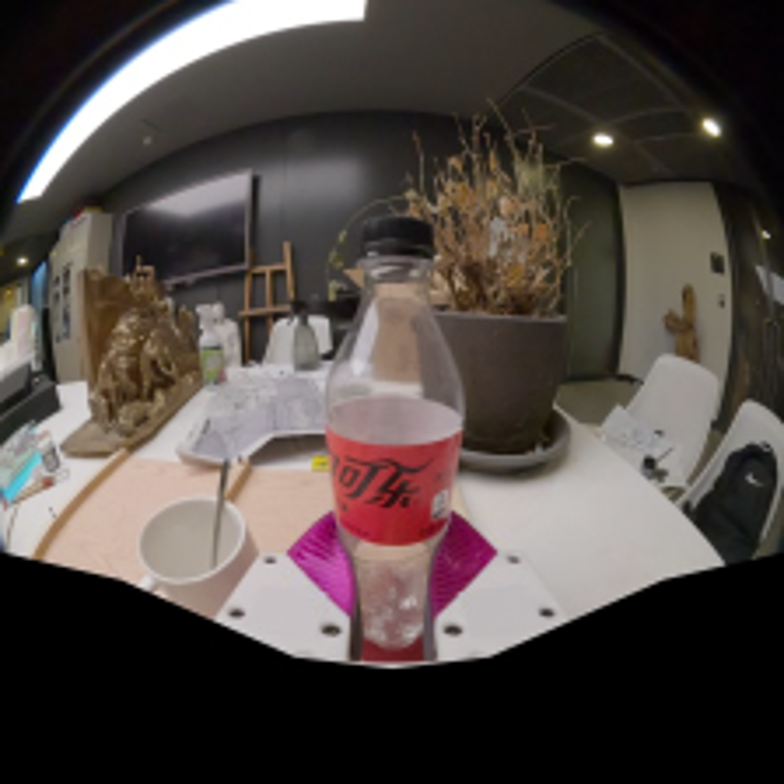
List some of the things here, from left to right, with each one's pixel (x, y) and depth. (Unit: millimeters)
- white mug: [176, 551]; 169 mm
- black television: [194, 232]; 1872 mm
- wooden easel: [271, 309]; 2188 mm
- white chair: [281, 337]; 1690 mm
- gray plant pot: [512, 369]; 341 mm
- gray plant saucer: [558, 428]; 427 mm

